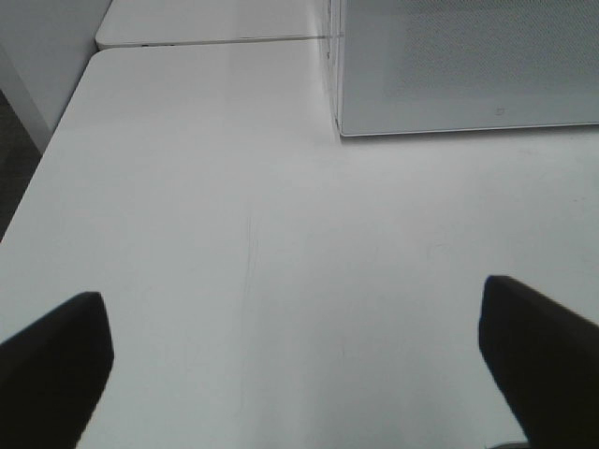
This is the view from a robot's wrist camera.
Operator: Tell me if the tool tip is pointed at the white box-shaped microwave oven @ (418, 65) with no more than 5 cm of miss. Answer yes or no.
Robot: no
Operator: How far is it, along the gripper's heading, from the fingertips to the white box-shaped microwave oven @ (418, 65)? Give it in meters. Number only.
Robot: 0.380
